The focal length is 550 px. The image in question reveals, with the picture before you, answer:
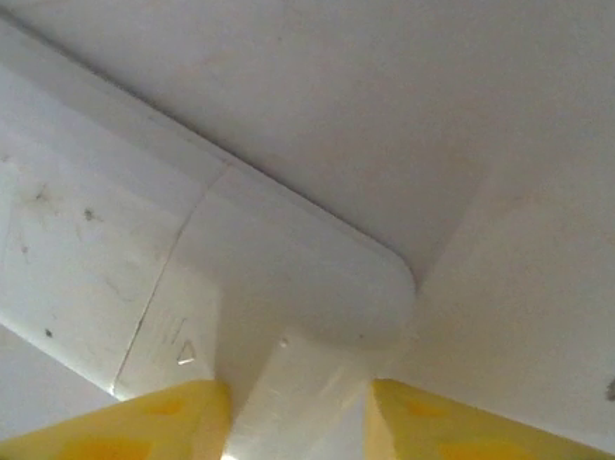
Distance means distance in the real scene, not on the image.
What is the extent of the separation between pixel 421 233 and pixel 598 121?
28 mm

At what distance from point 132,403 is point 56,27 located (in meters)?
0.06

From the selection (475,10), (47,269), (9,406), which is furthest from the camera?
(9,406)

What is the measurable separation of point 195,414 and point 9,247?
0.140 ft

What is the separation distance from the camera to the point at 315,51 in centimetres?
7.6

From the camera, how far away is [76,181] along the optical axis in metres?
0.08

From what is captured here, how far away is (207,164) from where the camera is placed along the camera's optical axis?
0.08m

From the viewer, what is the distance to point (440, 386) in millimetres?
96

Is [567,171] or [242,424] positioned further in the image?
[242,424]

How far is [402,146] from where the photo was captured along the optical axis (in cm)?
7.9

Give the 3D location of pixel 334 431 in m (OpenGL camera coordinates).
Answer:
(0.005, -0.039, -0.109)

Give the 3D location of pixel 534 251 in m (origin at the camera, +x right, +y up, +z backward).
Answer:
(0.032, -0.003, -0.080)

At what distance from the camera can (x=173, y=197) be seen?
0.08 m

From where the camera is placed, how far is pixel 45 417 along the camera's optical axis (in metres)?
0.14

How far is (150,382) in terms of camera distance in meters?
0.10

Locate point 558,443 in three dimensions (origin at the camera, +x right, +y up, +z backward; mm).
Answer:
(31, -27, -71)

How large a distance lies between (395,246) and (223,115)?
33 millimetres

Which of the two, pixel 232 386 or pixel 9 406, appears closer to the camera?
pixel 232 386

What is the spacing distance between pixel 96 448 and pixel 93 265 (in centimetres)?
2.8

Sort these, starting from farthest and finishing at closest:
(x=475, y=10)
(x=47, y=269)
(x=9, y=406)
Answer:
(x=9, y=406) > (x=47, y=269) > (x=475, y=10)

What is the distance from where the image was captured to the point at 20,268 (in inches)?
3.59

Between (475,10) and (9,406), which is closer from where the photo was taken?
(475,10)
